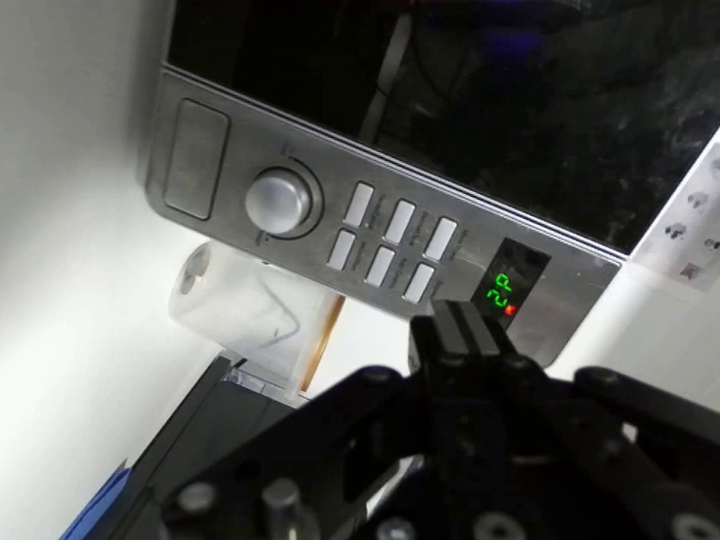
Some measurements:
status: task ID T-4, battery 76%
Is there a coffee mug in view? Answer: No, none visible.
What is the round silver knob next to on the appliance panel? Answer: It sits between the large rectangular button and the group of small buttons.
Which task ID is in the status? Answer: The task ID is T-4.
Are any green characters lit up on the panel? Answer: Yes, they're lit.
What is the depth value of the display located at (x=519, y=271) in cm? Answer: 26.7
Tell me the distance between the camera and the spot at pixel (x=5, y=230). (in cm) Answer: 22.8
